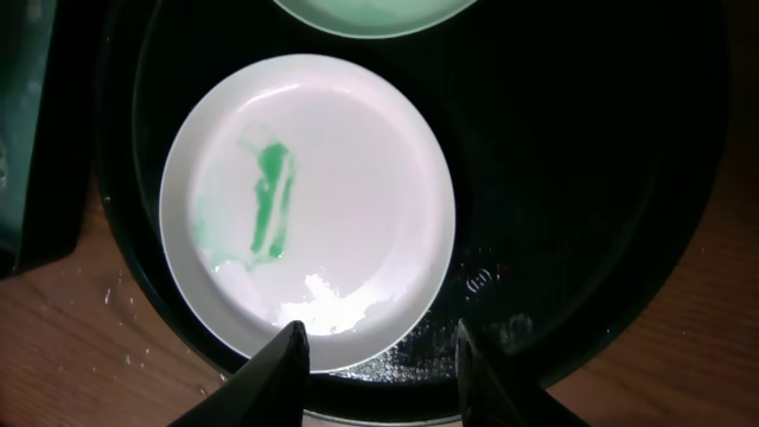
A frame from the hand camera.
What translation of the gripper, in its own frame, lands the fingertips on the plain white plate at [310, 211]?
4.2 cm to the left; 2.8 cm down; 14.5 cm forward.

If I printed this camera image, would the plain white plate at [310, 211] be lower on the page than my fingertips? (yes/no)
No.

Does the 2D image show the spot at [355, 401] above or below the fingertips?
Below.

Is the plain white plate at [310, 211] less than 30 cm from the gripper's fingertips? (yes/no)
Yes.

